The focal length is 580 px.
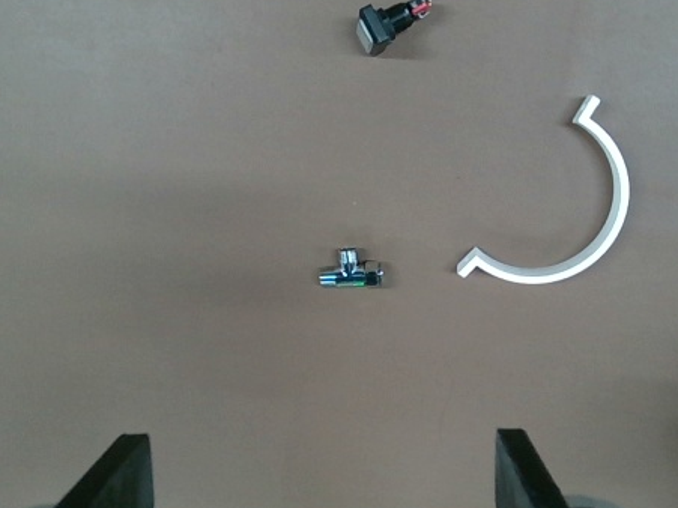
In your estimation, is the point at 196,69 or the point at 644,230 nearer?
the point at 644,230

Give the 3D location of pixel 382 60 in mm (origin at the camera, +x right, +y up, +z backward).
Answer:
(39, 174, -515)

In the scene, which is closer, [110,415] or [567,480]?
[567,480]

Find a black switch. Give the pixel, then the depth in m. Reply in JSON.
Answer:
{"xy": [381, 21], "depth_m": 0.466}

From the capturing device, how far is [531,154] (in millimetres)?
512

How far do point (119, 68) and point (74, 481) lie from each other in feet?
1.519

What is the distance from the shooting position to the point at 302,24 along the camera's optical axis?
51.9cm

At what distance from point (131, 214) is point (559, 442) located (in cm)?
48.3

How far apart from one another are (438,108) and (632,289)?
24.3cm

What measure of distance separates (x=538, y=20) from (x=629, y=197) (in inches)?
6.92

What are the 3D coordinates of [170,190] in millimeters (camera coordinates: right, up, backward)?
(-166, 64, -580)

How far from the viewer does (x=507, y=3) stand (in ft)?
1.591

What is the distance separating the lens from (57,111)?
58.1cm

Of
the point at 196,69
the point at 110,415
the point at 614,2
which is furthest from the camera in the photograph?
the point at 110,415

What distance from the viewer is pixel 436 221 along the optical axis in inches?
21.31

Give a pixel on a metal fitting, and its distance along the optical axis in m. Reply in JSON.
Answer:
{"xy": [354, 271], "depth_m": 0.551}

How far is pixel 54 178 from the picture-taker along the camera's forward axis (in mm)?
599

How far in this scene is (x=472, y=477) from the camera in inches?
23.51

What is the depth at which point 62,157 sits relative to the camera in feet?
1.943
